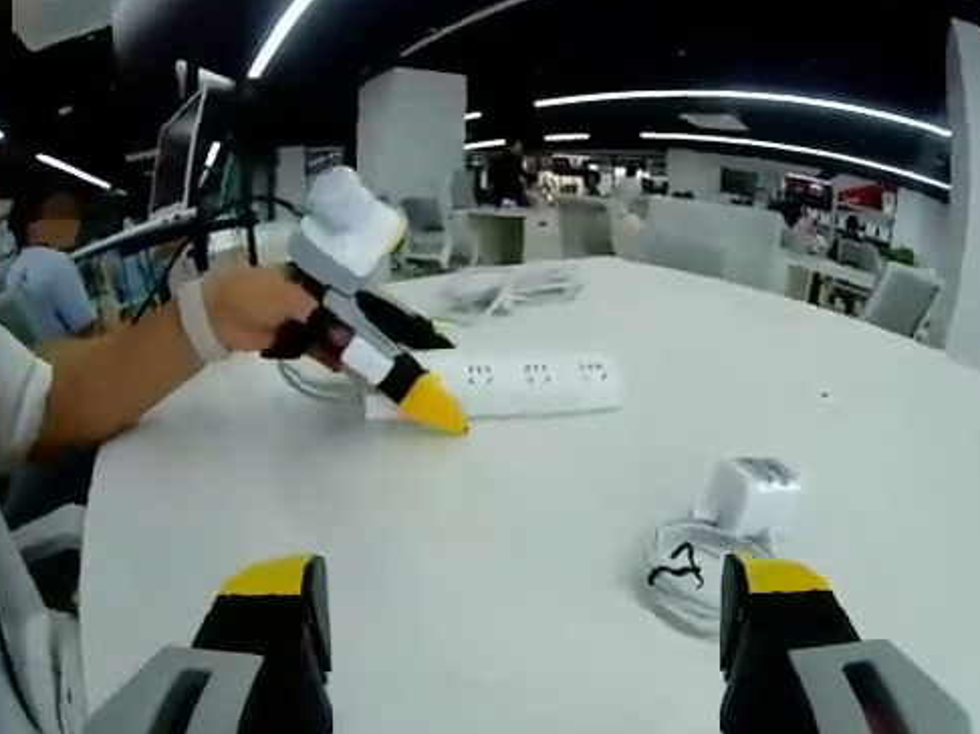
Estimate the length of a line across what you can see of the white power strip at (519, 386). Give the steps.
Actual span ~ 4.8 cm
Edges: (519, 355), (519, 414)
Apparent span = 414 - 355 = 59 px
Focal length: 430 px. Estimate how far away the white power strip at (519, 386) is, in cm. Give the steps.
Depth = focal length * actual span / apparent span = 430 * 4.8 / 59 = 35.0 cm
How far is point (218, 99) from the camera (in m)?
1.208
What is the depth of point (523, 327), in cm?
52.5
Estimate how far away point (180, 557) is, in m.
0.160
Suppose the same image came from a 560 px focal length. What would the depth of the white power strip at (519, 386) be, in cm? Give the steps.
Depth = focal length * actual span / apparent span = 560 * 4.8 / 59 = 45.6 cm
